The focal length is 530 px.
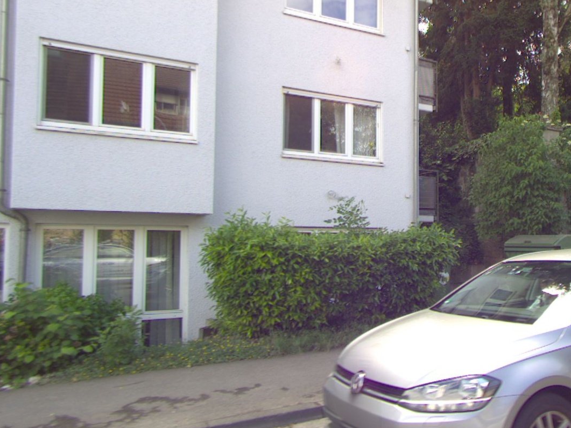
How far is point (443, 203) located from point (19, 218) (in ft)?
34.4

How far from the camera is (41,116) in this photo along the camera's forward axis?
831 centimetres

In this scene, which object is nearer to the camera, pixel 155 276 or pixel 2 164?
pixel 2 164

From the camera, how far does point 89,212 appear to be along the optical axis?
29.3ft

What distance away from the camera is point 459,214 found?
13979 mm

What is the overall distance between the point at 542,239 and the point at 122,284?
7574mm

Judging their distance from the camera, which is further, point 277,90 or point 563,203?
point 563,203

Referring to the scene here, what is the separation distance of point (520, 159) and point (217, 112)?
619 centimetres

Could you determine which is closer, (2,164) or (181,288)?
(2,164)

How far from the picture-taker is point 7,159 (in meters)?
8.52

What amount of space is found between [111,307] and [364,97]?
6.14 meters

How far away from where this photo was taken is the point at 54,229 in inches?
357

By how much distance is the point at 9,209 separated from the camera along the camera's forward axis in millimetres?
8453

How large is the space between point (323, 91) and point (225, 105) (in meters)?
2.01

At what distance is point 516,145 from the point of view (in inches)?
420

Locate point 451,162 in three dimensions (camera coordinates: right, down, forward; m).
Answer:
(4.76, -1.45, 14.73)

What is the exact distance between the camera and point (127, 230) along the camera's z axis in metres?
9.32

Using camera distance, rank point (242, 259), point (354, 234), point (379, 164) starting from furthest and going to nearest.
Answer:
point (379, 164) → point (354, 234) → point (242, 259)

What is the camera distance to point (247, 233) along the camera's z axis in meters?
7.37

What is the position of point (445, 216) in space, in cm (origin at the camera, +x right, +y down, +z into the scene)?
(441, 8, 1413)

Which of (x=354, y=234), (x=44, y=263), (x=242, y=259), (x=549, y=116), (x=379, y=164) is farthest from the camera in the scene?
(x=549, y=116)

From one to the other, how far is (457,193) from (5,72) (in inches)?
430

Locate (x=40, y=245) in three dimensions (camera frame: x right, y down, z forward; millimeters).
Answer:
(-3741, 471, 8966)
